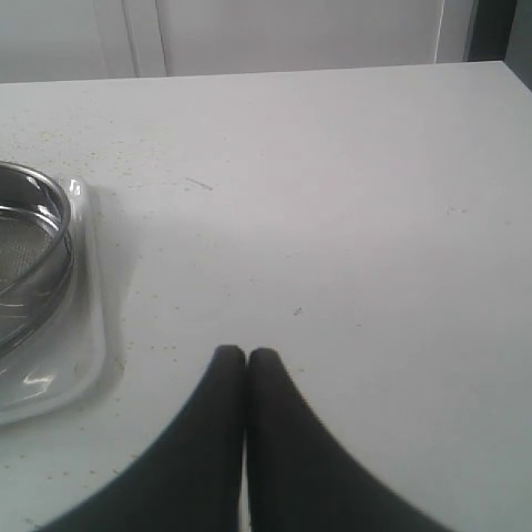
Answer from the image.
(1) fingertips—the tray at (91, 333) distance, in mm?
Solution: The fingertips are 249 mm from the tray.
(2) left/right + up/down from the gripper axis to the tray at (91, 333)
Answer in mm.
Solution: It's 96 mm left and 102 mm down.
